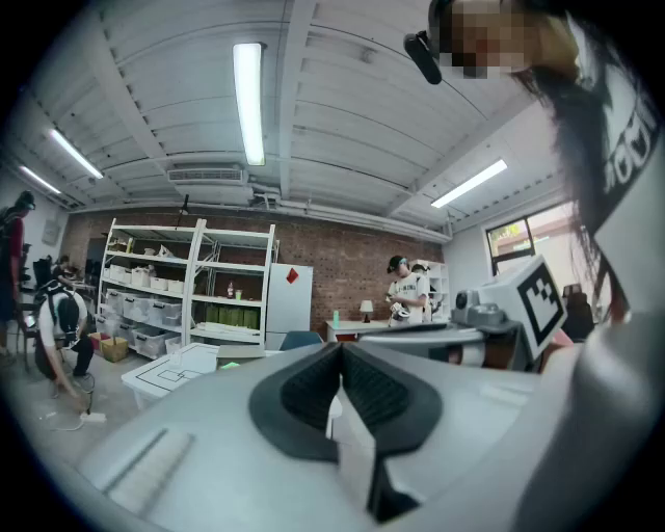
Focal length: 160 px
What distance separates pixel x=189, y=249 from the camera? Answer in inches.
Estimated at 82.2 inches.
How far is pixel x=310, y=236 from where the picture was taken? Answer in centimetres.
Around 271.8 centimetres.
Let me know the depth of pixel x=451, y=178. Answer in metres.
1.893 metres from the camera.
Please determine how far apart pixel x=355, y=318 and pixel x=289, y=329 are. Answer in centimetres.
The distance is about 130.0 centimetres.
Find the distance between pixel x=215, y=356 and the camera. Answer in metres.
Depth: 0.654 metres.
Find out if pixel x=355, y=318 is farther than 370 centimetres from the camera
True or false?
False
